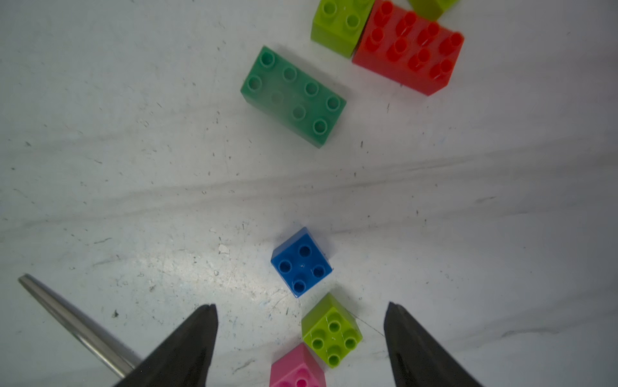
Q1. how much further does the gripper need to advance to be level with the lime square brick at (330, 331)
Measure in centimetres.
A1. Roughly 3 centimetres ahead of the tips.

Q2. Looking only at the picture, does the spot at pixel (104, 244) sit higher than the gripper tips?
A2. Yes.

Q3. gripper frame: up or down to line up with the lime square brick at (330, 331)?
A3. Move the gripper down.

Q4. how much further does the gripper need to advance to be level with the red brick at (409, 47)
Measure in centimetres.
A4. Roughly 10 centimetres ahead of the tips.

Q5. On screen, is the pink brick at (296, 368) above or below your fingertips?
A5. The pink brick at (296, 368) appears below the fingertips in the photo.

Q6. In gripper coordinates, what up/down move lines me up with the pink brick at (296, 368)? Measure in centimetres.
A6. You'd move 9 centimetres down.

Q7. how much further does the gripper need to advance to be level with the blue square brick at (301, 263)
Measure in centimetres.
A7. Roughly 5 centimetres ahead of the tips.

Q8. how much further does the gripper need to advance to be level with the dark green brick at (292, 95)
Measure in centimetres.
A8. Roughly 9 centimetres ahead of the tips.

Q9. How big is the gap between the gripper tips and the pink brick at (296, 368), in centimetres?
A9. Estimated at 9 centimetres.

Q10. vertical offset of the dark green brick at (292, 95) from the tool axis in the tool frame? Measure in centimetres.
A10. Move the gripper 8 centimetres up.

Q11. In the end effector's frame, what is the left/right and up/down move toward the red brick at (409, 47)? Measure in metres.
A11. You'd move 0.07 metres to the right and 0.10 metres up.

